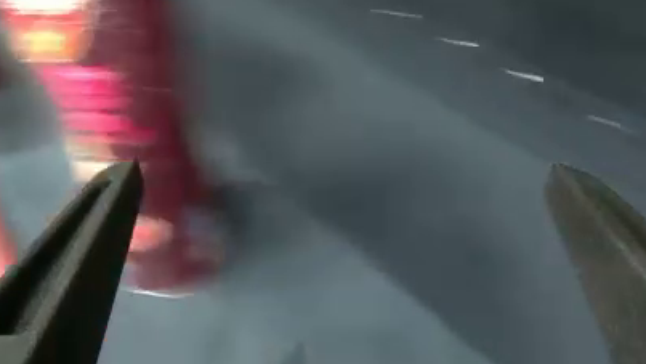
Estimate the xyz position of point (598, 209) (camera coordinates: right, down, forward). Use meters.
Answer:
(0.055, 0.006, 0.106)

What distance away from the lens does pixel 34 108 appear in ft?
1.215

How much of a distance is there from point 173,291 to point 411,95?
0.795 feet

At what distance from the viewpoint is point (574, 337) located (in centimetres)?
27.8

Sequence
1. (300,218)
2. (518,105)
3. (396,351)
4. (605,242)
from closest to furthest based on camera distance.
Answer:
(605,242) → (396,351) → (300,218) → (518,105)

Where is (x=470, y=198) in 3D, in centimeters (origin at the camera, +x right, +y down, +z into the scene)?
(9.7, 1.1, 34.8)

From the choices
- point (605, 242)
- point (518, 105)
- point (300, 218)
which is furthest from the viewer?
point (518, 105)

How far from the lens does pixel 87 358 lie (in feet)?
0.297

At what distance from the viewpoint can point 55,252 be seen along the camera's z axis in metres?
0.091

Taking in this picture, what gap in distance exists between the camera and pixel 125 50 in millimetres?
185

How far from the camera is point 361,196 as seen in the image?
344mm

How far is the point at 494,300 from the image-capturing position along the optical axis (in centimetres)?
29.2

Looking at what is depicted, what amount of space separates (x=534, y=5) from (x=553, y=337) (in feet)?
0.737

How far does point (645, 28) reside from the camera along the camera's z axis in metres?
0.332

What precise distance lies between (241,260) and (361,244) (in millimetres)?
72

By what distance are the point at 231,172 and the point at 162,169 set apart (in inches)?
4.96

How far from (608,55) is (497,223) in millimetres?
140

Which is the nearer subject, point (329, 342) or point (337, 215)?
point (329, 342)

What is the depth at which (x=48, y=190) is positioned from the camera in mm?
310

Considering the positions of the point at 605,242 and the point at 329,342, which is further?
the point at 329,342

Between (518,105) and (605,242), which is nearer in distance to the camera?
(605,242)

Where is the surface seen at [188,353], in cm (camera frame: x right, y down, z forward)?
(-6.7, 8.5, 25.7)
